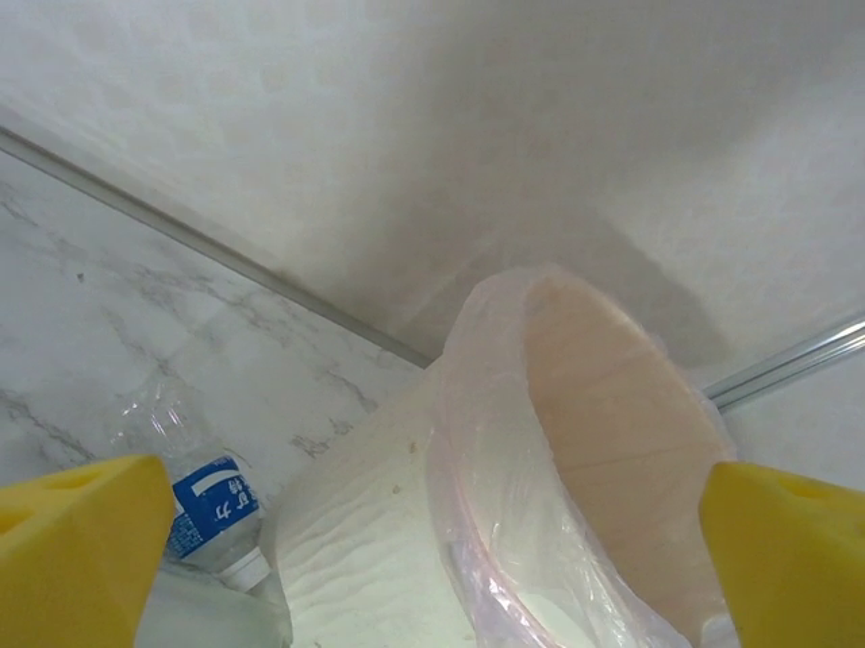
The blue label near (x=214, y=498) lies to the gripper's left.
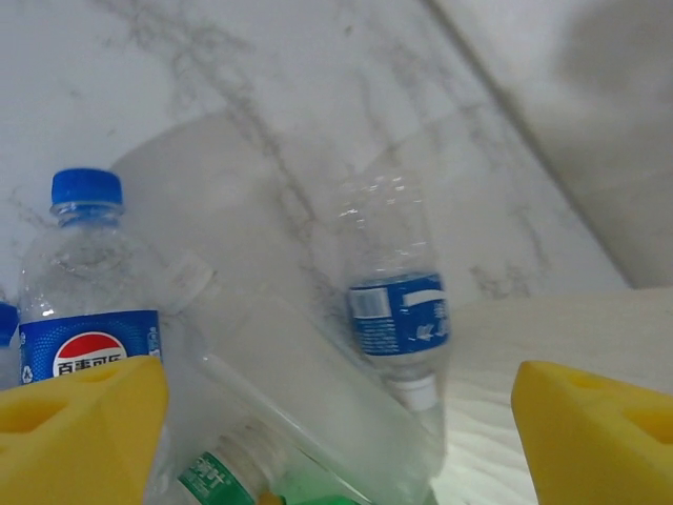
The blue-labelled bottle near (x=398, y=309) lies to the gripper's right.
